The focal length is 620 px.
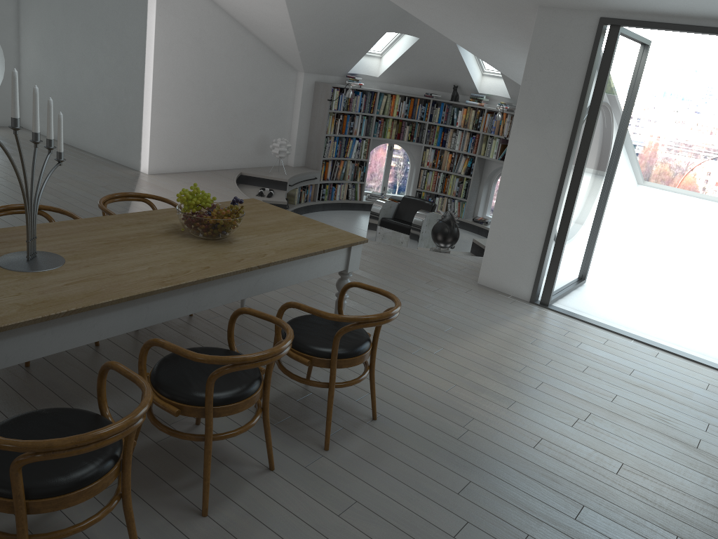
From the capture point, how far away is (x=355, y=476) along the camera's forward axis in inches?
114

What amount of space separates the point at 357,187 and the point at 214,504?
8.37 metres

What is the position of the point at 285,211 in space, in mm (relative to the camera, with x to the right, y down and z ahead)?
(-488, -261, 4135)

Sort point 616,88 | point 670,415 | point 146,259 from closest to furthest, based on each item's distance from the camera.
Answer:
1. point 146,259
2. point 670,415
3. point 616,88

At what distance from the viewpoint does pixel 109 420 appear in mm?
2244

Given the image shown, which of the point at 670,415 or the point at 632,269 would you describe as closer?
the point at 670,415

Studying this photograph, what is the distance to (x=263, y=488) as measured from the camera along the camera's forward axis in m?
2.72

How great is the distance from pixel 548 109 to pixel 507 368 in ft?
7.46

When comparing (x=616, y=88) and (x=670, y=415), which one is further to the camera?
(x=616, y=88)

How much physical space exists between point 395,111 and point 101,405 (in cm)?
877

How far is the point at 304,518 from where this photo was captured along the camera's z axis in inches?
102

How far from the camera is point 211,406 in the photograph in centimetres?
242

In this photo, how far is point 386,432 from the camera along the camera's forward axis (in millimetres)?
3270

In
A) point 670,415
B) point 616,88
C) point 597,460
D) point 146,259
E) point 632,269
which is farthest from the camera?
point 616,88

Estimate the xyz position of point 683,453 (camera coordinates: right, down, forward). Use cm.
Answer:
(183, 114, 351)

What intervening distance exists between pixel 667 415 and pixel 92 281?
11.3ft

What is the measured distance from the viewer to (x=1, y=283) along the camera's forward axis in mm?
2439

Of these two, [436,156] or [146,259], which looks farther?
[436,156]

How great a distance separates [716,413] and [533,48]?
3084 millimetres

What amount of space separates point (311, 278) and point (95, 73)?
21.0ft

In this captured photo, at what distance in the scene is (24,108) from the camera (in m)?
9.69

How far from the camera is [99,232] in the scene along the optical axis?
3.18m

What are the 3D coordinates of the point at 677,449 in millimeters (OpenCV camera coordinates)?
(1816, 1131, 3541)
